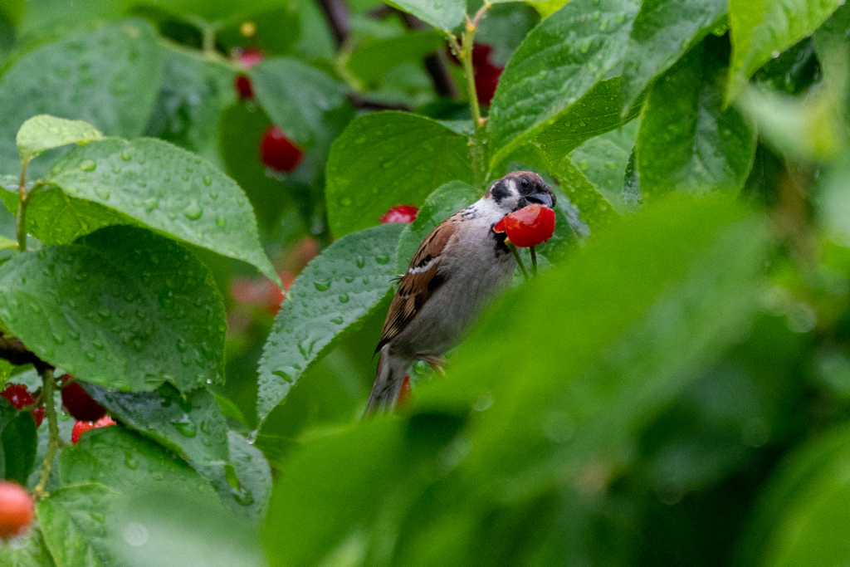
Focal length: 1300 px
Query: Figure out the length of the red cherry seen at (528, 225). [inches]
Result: about 0.8 inches
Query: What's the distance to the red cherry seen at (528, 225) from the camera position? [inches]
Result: about 17.9 inches
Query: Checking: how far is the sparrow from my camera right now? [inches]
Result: about 24.1 inches
